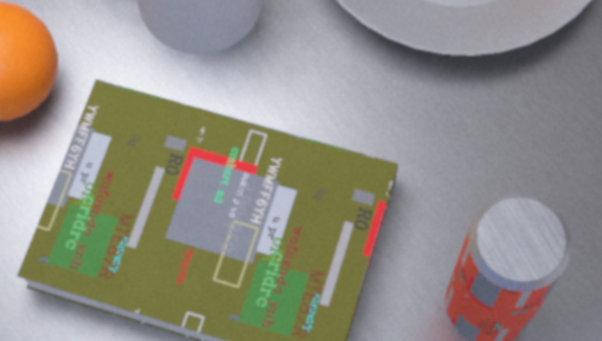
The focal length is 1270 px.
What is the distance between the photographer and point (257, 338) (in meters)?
0.746

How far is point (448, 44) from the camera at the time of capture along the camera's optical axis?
820 mm

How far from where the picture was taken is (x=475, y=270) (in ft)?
2.166

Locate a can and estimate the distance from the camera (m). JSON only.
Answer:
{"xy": [506, 267], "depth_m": 0.650}

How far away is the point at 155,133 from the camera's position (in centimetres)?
79.3

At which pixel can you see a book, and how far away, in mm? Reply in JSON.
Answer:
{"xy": [212, 229], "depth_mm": 770}

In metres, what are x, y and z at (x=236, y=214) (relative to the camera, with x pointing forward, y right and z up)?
(0.773, -0.039, -0.027)

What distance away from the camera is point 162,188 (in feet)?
2.558

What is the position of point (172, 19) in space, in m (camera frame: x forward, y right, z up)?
(0.800, -0.081, 0.095)

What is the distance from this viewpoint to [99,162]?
2.579 ft

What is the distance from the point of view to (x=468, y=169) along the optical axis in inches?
31.96

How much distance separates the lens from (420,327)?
30.57 inches
